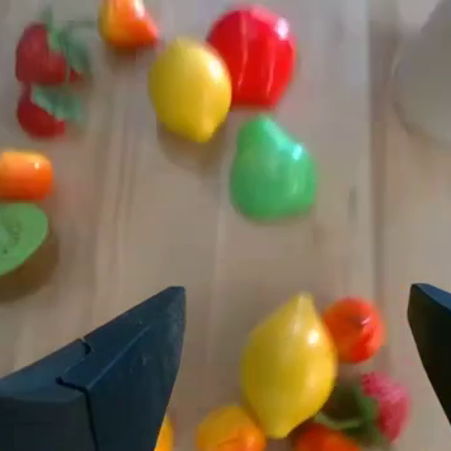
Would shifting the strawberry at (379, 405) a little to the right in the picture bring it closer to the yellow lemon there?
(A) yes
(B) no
B

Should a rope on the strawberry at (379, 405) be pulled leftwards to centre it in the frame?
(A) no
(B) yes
B

